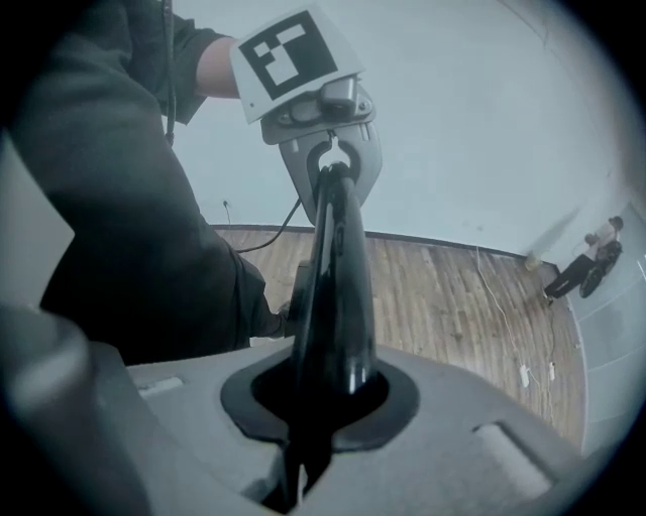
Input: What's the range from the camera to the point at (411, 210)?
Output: 107.2 cm
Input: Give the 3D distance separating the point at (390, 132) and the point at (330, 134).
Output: 92.9 cm
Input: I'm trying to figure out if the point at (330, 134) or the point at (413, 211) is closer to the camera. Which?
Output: the point at (330, 134)
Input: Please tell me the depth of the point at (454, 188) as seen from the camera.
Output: 86.1 cm
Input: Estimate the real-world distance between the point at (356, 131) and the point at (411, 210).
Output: 121.0 cm
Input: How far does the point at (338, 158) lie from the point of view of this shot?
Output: 84.3 cm
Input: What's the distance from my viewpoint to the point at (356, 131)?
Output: 9.8 cm
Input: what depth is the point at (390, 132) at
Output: 68.0 cm
